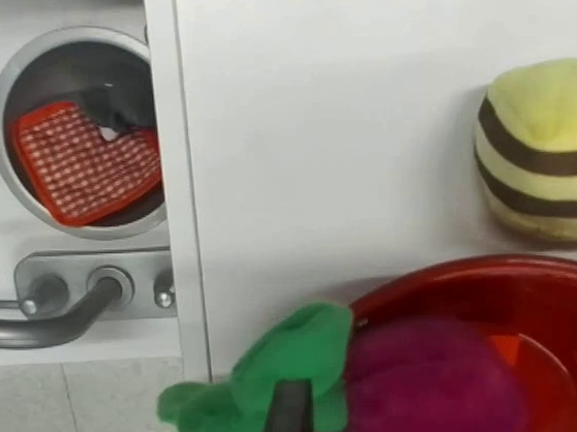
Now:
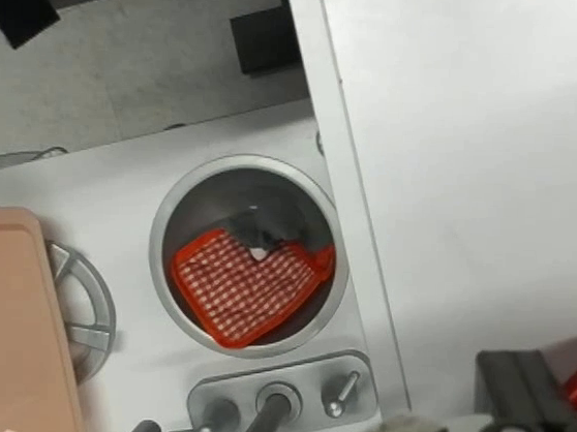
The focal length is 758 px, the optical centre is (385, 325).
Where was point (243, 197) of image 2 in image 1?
[99, 73]
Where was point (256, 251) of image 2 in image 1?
[106, 131]
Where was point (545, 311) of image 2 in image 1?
[334, 225]
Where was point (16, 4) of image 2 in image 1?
out of view
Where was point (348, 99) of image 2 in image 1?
out of view
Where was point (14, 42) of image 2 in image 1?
out of view
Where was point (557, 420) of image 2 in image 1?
on the gripper
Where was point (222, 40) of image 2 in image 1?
out of view
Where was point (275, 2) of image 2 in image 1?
out of view
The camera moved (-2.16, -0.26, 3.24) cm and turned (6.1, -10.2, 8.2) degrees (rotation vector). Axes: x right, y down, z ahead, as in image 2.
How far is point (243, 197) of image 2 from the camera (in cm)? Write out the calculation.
In image 1: (99, 73)
Lens distortion: small
Without the rotation = (99, 73) rotated by (-6.1, 10.2, -8.2) degrees = (225, 201)
Shift in x = 225 - 243 = -18 px
Pixels from centre = 225 - 385 = -160 px
Depth = (focal length × move right - pixels from centre × move ahead) / shift = (758 × (-2.16) - (-160) × 3.24) / (-18) = (-1637.28 - (-518.4)) / (-18) = -1118.88 / (-18) = 62.2 cm
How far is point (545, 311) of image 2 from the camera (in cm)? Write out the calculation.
In image 1: (334, 225)
Lens distortion: small
Without the rotation = (334, 225) rotated by (-6.1, 10.2, -8.2) degrees = (461, 305)
Shift in x = 461 - 545 = -84 px
Pixels from centre = 461 - 385 = 76 px
Depth = (focal length × move right - pixels from centre × move ahead) / shift = (758 × (-2.16) - 76 × 3.24) / (-84) = (-1637.28 - 246.24) / (-84) = -1883.52 / (-84) = 22.4 cm
